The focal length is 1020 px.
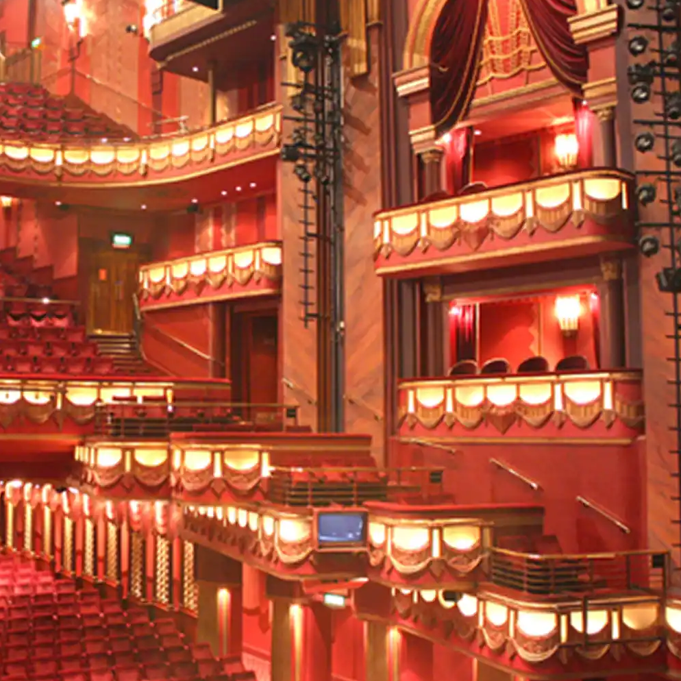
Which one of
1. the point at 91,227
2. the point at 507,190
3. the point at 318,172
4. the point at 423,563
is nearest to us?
the point at 423,563

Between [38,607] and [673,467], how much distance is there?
916 cm

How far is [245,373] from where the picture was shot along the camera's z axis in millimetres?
17979

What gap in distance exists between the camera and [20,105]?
21.5 meters

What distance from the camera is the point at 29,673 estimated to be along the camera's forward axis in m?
12.0

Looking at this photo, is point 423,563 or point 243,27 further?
point 243,27

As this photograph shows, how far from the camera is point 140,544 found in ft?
59.5

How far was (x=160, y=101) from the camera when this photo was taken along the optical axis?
20.9 m

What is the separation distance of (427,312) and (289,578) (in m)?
4.52

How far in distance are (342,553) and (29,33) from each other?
742 inches

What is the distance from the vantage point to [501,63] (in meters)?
13.8

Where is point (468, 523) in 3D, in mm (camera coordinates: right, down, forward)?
(1289, 1850, 10338)

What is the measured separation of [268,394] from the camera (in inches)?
703

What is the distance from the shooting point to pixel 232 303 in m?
17.7

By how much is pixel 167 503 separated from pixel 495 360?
19.3 feet

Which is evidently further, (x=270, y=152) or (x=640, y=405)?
(x=270, y=152)

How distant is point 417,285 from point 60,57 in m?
13.7

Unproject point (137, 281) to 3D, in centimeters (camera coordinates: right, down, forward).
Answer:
(-402, -117, 2017)

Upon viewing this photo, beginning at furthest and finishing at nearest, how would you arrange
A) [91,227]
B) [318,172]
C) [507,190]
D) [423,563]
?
1. [91,227]
2. [318,172]
3. [507,190]
4. [423,563]

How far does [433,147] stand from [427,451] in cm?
417

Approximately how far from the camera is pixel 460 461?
12.5 metres

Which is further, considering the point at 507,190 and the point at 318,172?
the point at 318,172

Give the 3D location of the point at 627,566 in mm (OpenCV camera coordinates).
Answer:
(2852, 2247, 10180)
